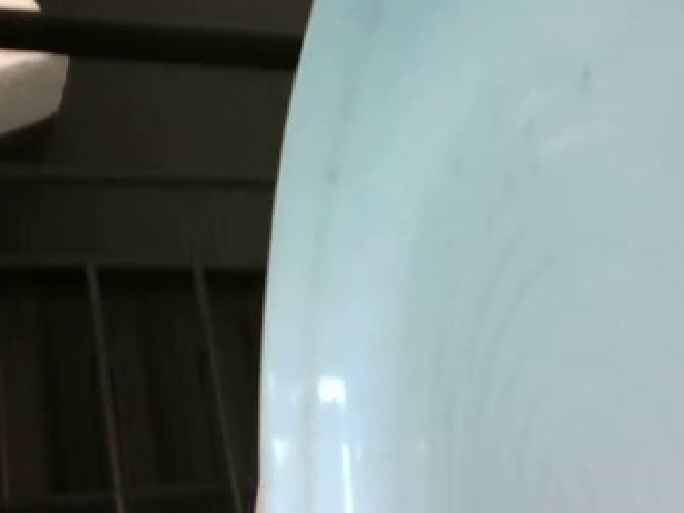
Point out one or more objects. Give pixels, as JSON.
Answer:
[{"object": "plate", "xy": [592, 238]}]

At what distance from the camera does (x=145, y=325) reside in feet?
1.208

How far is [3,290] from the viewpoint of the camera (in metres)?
0.361

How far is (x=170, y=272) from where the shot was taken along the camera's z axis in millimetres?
381

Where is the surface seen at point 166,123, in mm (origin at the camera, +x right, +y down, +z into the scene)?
(-59, -45, 421)

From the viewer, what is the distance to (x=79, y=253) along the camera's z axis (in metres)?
0.379

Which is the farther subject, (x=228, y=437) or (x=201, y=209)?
(x=201, y=209)

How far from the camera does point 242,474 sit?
13.88 inches

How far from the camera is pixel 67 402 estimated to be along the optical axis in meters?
0.349

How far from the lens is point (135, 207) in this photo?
398mm

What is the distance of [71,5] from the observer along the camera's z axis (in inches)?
17.09

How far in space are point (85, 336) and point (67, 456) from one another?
3.7cm

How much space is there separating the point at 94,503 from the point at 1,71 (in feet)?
0.442

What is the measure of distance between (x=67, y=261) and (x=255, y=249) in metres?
0.063

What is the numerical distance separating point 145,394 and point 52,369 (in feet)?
0.087

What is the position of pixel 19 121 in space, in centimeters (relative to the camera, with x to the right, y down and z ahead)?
(-10.1, -4.2, 39.3)

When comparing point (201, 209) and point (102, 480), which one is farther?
point (201, 209)
